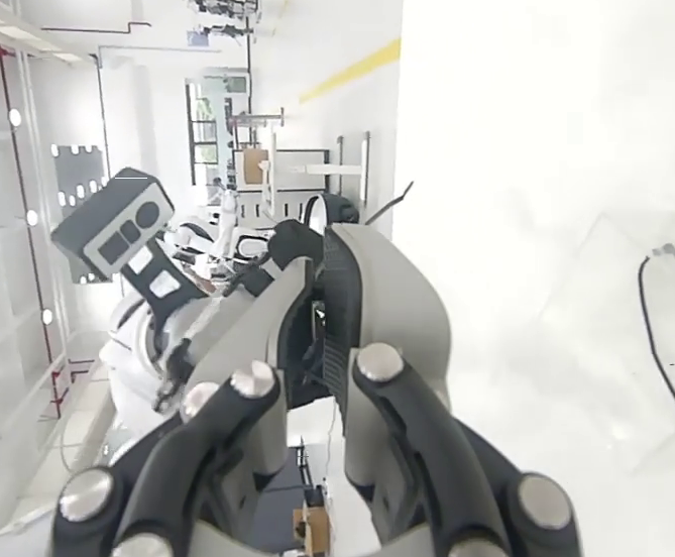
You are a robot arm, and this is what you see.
<question>I'm trying to figure out if pixel (630, 274) or pixel (537, 381) is closer to the camera. Which? Tell me briefly.</question>
<answer>Should be pixel (630, 274).</answer>
<question>How far away does pixel (568, 158) sit from the point where this was shot? No need to be exact. Tell me briefly.</question>
<answer>That's 31 centimeters.</answer>
<question>Distance of pixel (381, 343) from the lens? No need to be exact. Tell me briefly.</question>
<answer>9 centimeters, roughly.</answer>
<question>Pick the farther one: pixel (165, 38) or pixel (364, 329). Tell me briefly.</question>
<answer>That would be pixel (165, 38).</answer>
<question>From where this photo was taken, how far away is pixel (608, 22)? No need to be exact. Tell me briefly.</question>
<answer>Estimated at 27 centimeters.</answer>
<question>Let me check the distance from pixel (537, 381) to pixel (165, 38). No need to be exact. Tell me briefly.</question>
<answer>Just about 692 centimeters.</answer>
